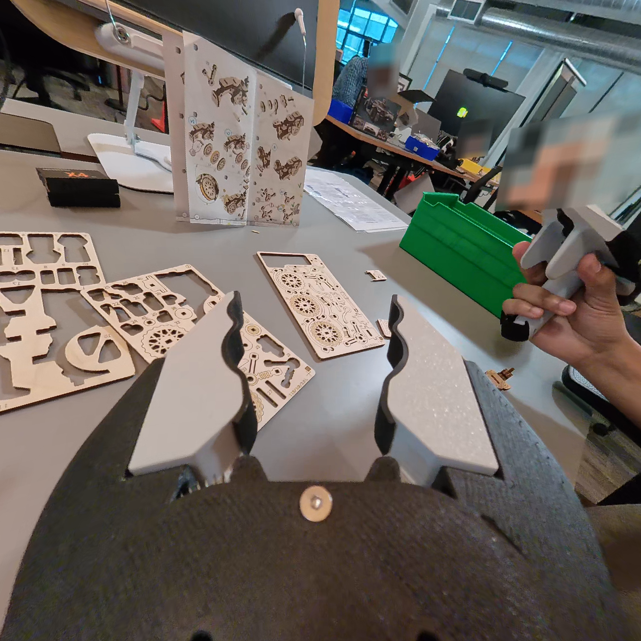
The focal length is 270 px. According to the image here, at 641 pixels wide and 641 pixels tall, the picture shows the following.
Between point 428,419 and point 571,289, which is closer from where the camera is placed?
point 428,419

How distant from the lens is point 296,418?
0.195m

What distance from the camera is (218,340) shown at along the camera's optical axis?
9.7 cm

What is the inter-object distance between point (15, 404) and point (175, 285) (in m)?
0.131

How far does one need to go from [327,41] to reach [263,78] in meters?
0.144

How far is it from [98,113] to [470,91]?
5.819 m

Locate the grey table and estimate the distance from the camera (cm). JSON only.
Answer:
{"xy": [329, 430], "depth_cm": 19.8}

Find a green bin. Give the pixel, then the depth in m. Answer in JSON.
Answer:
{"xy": [461, 242], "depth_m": 0.451}

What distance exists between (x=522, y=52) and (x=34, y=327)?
781.2cm

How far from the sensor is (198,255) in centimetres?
28.4

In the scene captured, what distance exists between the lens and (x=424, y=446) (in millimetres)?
64

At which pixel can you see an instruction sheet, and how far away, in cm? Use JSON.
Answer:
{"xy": [239, 156], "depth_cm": 31.9}

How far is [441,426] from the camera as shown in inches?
2.69

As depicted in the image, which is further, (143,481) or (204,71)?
(204,71)

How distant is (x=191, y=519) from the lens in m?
0.048

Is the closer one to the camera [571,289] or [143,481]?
[143,481]

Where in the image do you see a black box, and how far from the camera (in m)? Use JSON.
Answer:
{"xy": [81, 187], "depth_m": 0.260}

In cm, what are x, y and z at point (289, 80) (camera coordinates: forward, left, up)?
(34.5, 4.0, 30.8)

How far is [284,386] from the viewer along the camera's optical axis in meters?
0.210

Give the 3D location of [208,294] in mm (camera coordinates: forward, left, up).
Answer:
(250, 104, 24)

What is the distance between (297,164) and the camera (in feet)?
1.241
